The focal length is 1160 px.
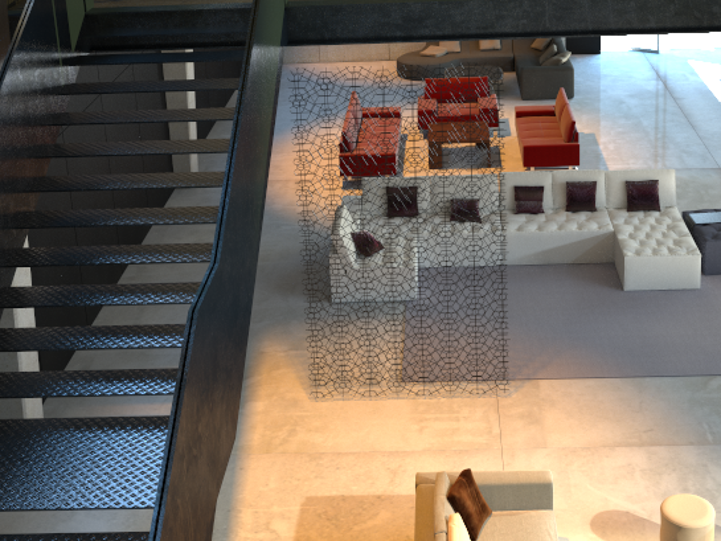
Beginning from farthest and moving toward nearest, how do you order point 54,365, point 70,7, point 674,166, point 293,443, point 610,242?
point 674,166, point 610,242, point 54,365, point 293,443, point 70,7

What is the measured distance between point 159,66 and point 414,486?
808 cm

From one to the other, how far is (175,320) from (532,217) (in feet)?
14.4

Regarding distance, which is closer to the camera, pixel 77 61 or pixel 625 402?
pixel 77 61

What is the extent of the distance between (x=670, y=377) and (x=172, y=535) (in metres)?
6.72

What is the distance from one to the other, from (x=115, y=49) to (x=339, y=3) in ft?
6.56

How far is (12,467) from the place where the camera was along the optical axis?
7.22 meters

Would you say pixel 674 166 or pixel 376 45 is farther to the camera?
pixel 376 45

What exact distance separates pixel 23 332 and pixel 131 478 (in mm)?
1606

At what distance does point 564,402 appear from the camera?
36.4ft

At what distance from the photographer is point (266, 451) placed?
10.7 meters

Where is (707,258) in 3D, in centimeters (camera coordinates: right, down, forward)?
(395, -13, 1321)

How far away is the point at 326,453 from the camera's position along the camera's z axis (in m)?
10.6

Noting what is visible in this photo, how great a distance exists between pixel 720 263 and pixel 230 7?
21.7 ft

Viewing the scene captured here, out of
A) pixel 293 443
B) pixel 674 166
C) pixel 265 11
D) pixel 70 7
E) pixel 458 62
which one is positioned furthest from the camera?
pixel 458 62

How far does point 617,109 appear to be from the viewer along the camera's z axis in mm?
19212

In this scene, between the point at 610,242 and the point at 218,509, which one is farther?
the point at 610,242

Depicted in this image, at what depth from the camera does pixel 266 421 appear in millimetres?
11141

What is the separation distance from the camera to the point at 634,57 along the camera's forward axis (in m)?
22.2

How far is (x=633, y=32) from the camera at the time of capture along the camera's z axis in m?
9.69

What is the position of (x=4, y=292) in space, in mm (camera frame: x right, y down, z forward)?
(-2464, 139, 8288)

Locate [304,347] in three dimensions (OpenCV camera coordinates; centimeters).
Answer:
(-57, 78, 1238)

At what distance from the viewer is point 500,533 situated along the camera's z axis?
882cm
